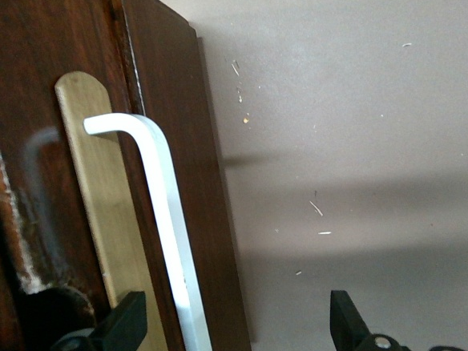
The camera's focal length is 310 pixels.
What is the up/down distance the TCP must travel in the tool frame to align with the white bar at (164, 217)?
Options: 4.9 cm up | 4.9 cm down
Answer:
4.9 cm up
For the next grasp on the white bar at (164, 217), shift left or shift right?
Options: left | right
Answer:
left
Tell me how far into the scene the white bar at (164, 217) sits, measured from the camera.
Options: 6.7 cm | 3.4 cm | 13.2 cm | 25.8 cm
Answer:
13.2 cm
